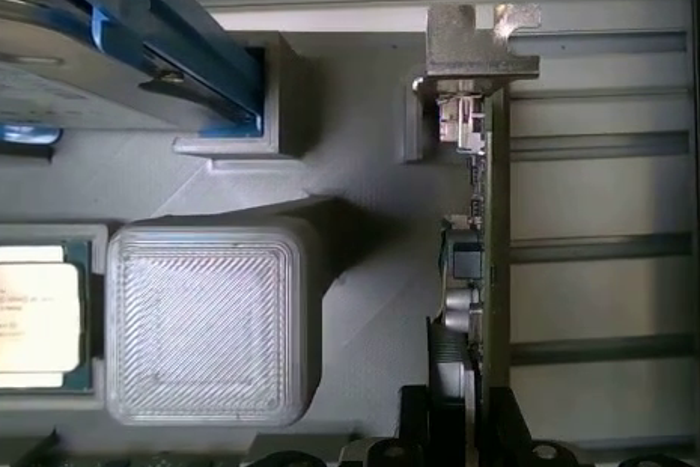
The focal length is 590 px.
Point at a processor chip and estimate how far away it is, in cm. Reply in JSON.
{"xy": [17, 309], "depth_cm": 20.0}
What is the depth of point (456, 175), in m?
0.221
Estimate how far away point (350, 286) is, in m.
0.218
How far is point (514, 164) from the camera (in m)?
0.228
